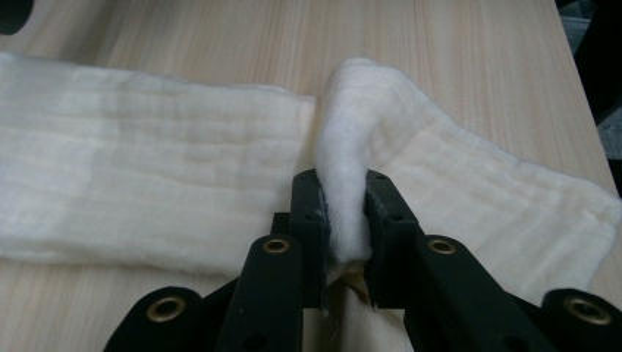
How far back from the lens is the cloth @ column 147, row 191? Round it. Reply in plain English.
Somewhere near 10 centimetres.
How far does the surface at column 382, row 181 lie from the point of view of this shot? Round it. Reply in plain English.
Roughly 9 centimetres.
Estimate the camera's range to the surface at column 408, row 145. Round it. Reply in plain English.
Around 12 centimetres.
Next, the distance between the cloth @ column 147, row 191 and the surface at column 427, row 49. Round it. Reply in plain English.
They're about 14 centimetres apart.
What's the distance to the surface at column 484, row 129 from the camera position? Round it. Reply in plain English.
It's roughly 14 centimetres from the lens.
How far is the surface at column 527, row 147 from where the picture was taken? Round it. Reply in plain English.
It's about 14 centimetres away.
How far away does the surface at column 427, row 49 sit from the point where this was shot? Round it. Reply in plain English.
Its depth is about 15 centimetres.
